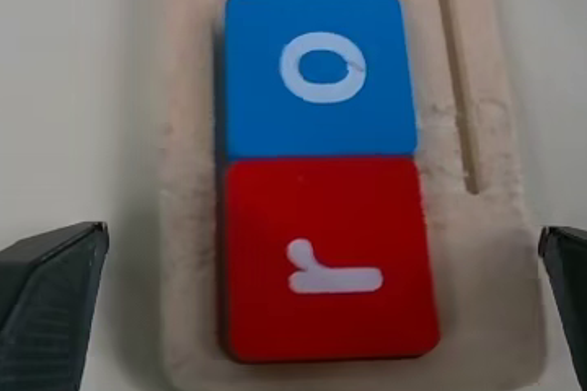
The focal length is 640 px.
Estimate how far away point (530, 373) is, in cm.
9.8
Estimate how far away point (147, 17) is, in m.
0.130
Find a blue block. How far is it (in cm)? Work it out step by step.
Location: (315, 69)
Edge pixels: (225, 76), (407, 71)
Apparent size = √((407 − 225)² + (76 − 71)²) = 182 px
Actual size ≈ 3.0 cm
Distance = focal length × actual size / apparent size = 640 × 3.0 / 182 = 10.5 cm
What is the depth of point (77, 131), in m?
0.121
